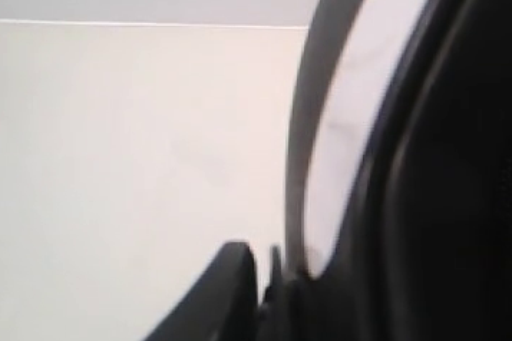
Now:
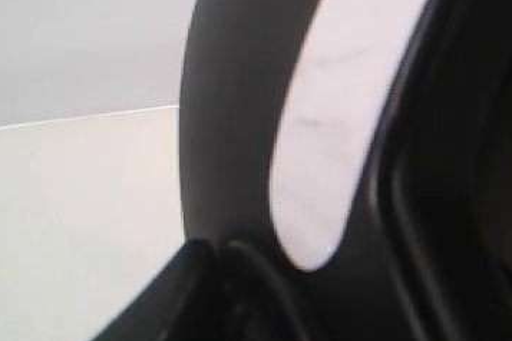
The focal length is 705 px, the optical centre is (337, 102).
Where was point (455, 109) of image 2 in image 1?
moved
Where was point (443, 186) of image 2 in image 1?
moved
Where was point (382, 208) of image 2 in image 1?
moved
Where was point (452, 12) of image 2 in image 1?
moved
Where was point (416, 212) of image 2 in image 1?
moved
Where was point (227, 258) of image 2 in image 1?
on the gripper
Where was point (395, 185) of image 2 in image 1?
moved
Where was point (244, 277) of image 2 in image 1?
on the gripper
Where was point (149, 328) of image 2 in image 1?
on the gripper
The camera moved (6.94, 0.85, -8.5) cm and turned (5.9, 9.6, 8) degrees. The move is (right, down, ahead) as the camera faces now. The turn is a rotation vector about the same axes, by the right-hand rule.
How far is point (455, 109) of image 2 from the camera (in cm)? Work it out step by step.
In image 1: it moved, so can't triangulate
Depth ~ 8.0 cm
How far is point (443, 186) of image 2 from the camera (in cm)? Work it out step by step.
In image 1: it moved, so can't triangulate
Depth ~ 8.1 cm
